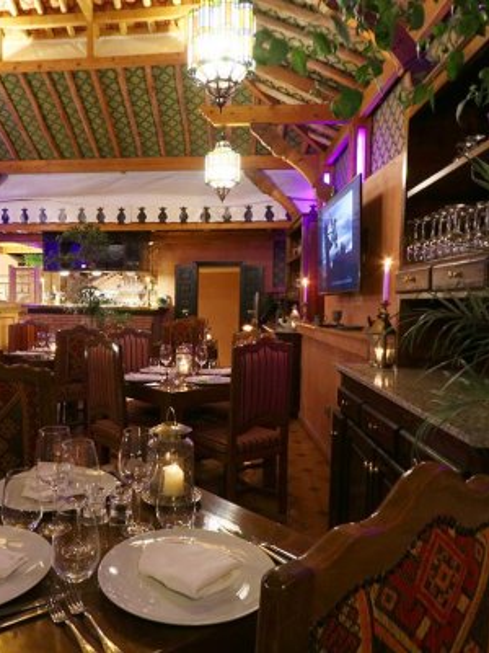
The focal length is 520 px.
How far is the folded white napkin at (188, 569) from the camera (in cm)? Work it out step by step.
Edge pixels: (139, 556), (234, 579)
True size ≈ 16.9 cm
Apparent size = √((234 − 139)² + (579 − 556)²) = 98 px
Depth = focal length × true size / apparent size = 520 × 16.9 / 98 = 89.7 cm
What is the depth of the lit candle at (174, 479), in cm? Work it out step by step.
Edge pixels: (174, 462), (172, 496)
True size ≈ 7.8 cm
Apparent size = √((174 − 172)² + (496 − 462)²) = 34 px
Depth = focal length × true size / apparent size = 520 × 7.8 / 34 = 119.3 cm
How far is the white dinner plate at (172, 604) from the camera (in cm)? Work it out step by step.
Edge pixels: (98, 567), (274, 566)
True size ≈ 29.9 cm
Apparent size = √((274 − 98)² + (567 − 566)²) = 176 px
Depth = focal length × true size / apparent size = 520 × 29.9 / 176 = 88.3 cm
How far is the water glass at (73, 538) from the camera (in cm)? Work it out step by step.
Edge pixels: (73, 502), (79, 583)
True size ≈ 14.6 cm
Apparent size = √((79 − 73)² + (583 − 502)²) = 81 px
Depth = focal length × true size / apparent size = 520 × 14.6 / 81 = 93.7 cm
